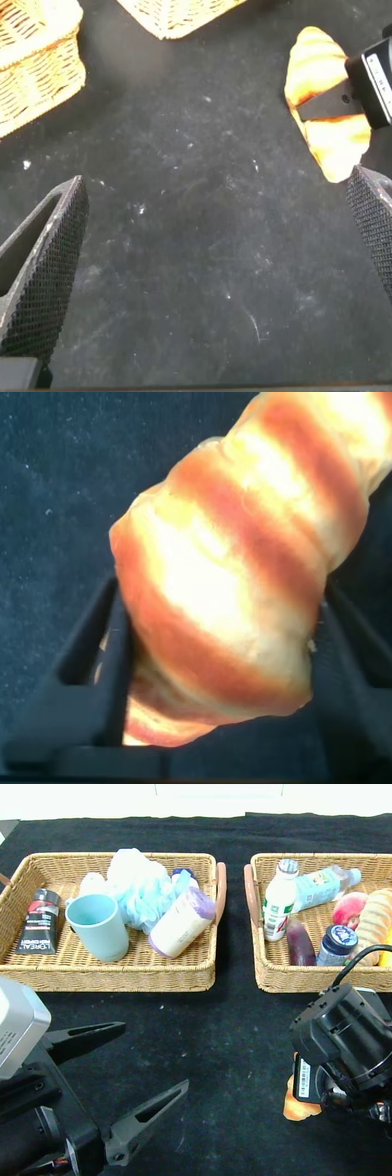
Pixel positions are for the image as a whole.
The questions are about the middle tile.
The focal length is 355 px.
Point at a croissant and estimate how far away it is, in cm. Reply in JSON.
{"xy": [257, 556], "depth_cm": 9.7}
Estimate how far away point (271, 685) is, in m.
0.103
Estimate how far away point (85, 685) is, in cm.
9.0
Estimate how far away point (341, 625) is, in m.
0.108
